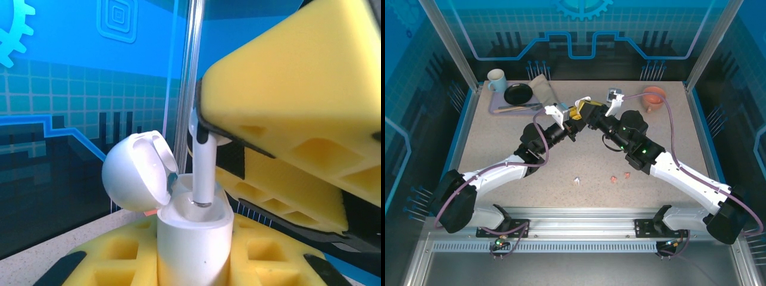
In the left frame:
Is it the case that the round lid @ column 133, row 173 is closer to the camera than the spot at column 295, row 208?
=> Yes
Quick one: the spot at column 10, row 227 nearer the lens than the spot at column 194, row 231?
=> No
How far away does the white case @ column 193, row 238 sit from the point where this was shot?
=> 5.5 cm
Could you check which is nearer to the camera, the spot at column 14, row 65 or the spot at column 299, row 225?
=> The spot at column 299, row 225
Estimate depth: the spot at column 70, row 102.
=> 52.2 cm
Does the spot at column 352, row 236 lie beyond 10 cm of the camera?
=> No
